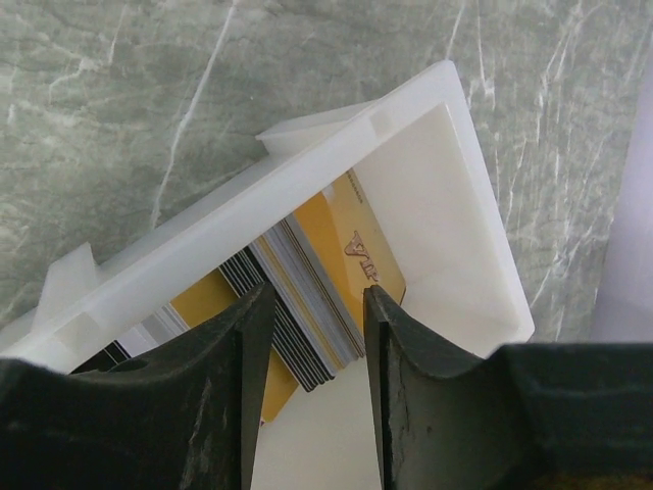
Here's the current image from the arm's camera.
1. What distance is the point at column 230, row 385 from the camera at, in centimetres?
~8.7 cm.
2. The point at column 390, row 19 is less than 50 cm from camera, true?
Yep.
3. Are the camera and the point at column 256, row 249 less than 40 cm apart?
Yep.
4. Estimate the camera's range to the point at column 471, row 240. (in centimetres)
~15.6 cm.
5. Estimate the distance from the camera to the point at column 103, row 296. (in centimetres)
~8.2 cm.
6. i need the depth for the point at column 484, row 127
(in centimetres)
~25.2 cm.
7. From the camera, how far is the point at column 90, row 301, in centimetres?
~8.2 cm.
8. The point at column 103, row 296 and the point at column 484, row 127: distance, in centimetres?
~23.7 cm.
